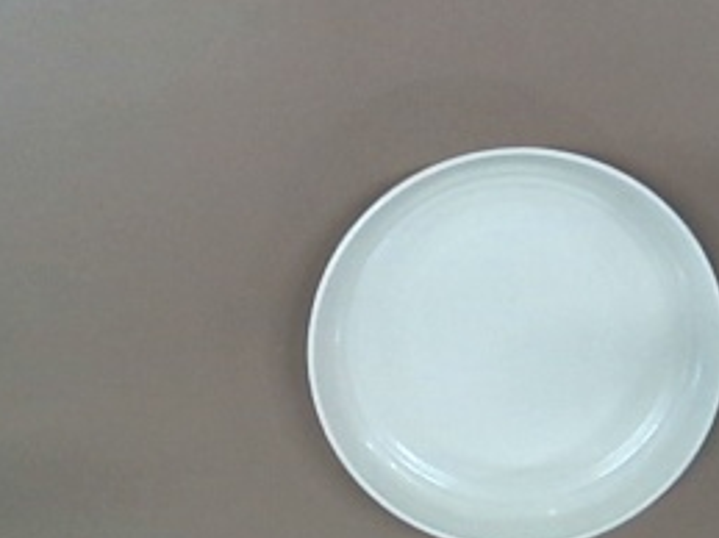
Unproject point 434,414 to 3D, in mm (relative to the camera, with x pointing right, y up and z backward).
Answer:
(38, -72, -540)

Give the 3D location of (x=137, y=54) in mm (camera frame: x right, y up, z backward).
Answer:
(-105, 103, -513)

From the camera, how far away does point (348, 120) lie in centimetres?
51.3

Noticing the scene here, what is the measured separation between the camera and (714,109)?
1.634 ft

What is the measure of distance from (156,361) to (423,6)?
22.0 centimetres

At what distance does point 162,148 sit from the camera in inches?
20.57

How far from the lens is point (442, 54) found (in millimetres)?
502

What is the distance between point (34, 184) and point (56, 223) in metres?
0.022

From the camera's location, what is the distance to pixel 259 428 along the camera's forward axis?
0.553 m

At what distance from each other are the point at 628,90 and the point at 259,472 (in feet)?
0.872

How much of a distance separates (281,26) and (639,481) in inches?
11.12

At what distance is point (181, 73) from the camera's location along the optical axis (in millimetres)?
513

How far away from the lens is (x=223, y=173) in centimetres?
52.3

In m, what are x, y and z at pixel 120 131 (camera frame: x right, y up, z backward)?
(-0.115, 0.067, -0.522)

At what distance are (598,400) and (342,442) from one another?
128 mm

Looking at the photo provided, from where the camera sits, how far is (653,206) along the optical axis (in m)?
0.495

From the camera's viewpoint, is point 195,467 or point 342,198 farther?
point 195,467

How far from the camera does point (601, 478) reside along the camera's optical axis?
539mm

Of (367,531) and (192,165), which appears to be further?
(367,531)

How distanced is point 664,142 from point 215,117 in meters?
0.216

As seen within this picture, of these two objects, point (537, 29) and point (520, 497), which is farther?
point (520, 497)
